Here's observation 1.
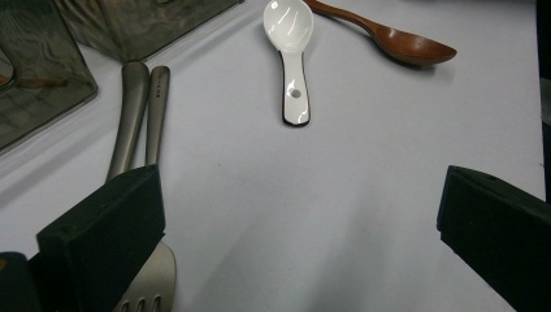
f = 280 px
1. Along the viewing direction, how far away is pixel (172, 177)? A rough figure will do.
15 cm.
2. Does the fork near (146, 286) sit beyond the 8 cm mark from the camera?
Yes.
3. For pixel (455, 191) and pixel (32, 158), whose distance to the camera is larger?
Pixel (32, 158).
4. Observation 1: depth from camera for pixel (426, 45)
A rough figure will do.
22 cm.
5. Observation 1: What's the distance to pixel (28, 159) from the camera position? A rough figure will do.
15 cm.
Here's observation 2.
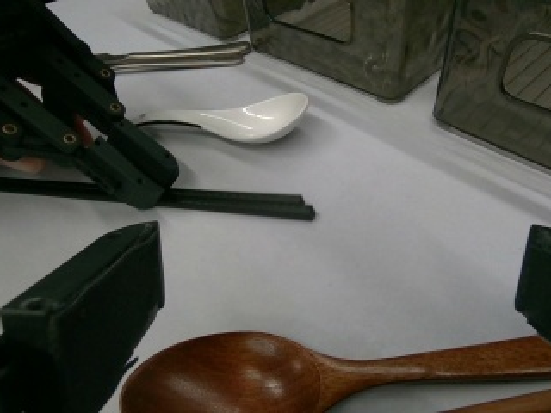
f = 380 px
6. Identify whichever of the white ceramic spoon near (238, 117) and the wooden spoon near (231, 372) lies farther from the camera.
The white ceramic spoon.
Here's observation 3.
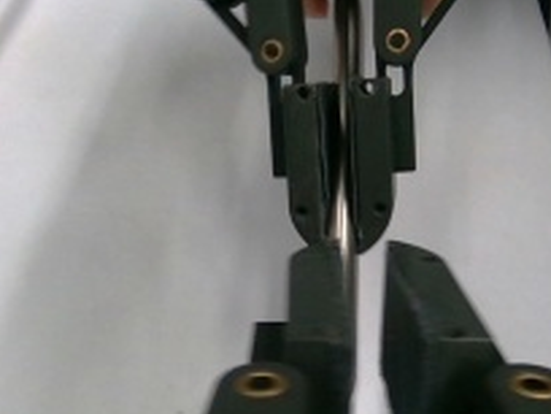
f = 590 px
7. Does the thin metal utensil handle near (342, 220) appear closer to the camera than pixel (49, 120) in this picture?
Yes.
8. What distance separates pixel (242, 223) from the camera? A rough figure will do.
20 cm.
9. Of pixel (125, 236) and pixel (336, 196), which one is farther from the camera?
Pixel (125, 236).
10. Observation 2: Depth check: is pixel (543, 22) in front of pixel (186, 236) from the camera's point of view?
Yes.
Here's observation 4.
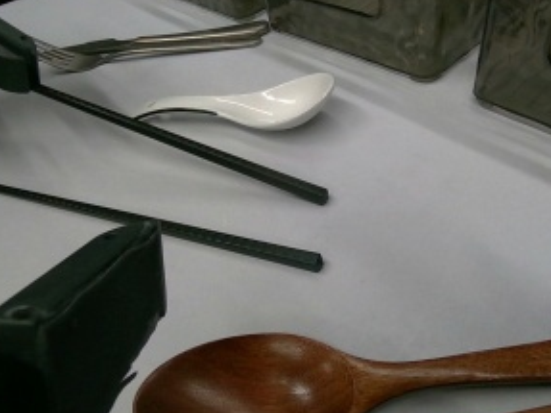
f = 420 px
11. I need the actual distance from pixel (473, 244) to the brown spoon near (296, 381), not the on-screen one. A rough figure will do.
9 cm.
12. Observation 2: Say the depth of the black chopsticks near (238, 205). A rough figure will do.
20 cm.
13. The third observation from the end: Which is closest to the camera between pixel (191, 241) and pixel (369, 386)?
Pixel (369, 386).
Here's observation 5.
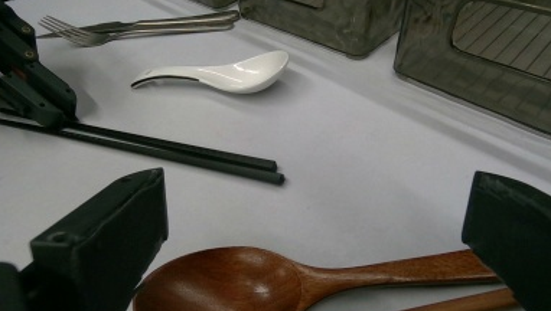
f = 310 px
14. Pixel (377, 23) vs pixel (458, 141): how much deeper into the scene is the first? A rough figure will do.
5 cm.
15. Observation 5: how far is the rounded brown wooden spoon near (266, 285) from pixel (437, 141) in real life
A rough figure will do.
12 cm.
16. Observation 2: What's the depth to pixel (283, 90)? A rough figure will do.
27 cm.
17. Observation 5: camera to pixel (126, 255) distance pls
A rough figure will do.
7 cm.
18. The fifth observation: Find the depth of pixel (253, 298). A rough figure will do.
12 cm.
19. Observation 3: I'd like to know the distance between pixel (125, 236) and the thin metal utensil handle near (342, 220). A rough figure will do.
9 cm.
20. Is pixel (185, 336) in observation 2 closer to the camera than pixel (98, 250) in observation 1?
No.
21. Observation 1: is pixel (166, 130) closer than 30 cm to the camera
Yes.
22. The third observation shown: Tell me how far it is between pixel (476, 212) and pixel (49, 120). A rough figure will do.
16 cm.
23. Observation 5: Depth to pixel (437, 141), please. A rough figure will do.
18 cm.
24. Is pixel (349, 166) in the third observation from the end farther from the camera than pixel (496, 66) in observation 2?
No.
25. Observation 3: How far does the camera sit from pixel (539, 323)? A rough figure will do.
17 cm.
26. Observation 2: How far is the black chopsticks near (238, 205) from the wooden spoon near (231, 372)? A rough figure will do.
9 cm.
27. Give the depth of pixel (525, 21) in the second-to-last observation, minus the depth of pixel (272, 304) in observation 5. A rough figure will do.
4 cm.
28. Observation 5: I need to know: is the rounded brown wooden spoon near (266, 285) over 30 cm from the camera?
No.
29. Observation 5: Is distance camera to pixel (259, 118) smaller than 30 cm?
Yes.
